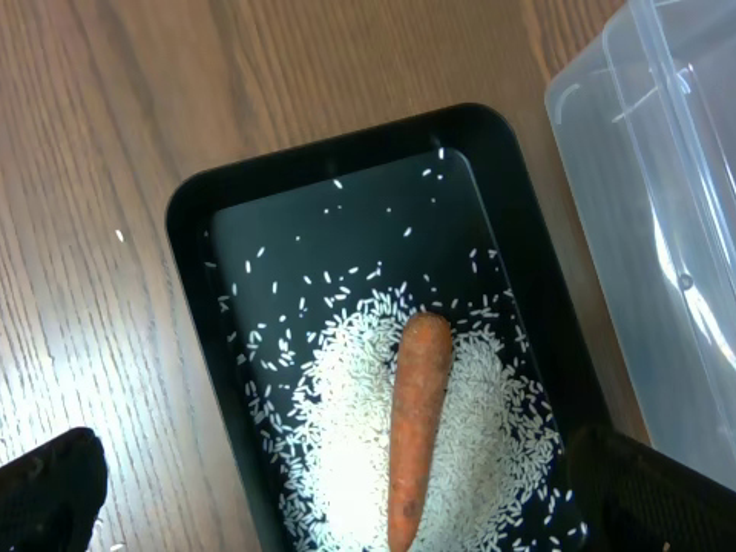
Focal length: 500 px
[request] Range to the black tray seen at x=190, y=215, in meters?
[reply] 0.254 m
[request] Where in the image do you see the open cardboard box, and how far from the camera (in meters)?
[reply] not in this picture
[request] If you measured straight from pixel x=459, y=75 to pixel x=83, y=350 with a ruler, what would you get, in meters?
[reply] 0.270 m
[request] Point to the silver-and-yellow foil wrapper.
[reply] not in this picture
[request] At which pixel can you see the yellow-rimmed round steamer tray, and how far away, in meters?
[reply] yellow-rimmed round steamer tray not found
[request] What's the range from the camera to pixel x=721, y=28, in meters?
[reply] 0.307 m
